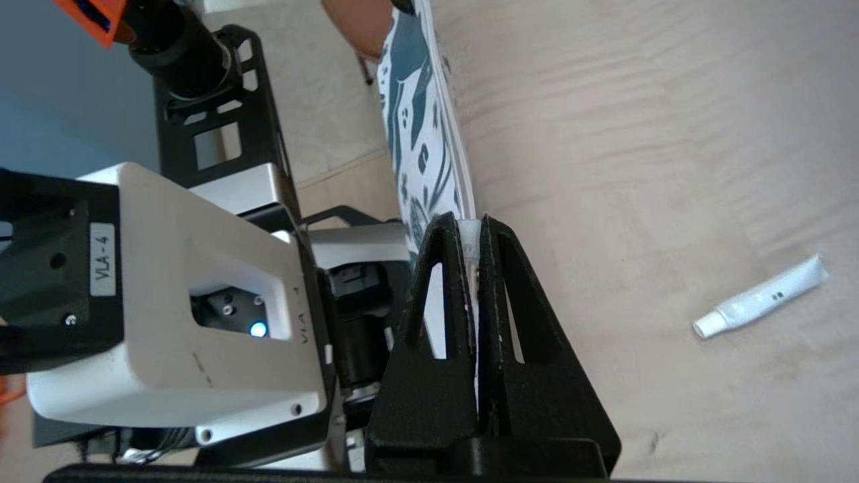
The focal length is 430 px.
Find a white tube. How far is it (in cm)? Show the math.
Position in the image: (758, 298)
Endpoints: (696, 333), (824, 267)
Apparent span = sqrt((824 - 696)^2 + (333 - 267)^2) = 144 px
Real span: about 6.9 cm
Distance from the camera = focal length * real span / apparent span = 430 * 6.9 / 144 = 20.6 cm
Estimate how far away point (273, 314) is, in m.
0.441
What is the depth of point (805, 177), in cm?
22.6
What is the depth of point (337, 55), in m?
1.398
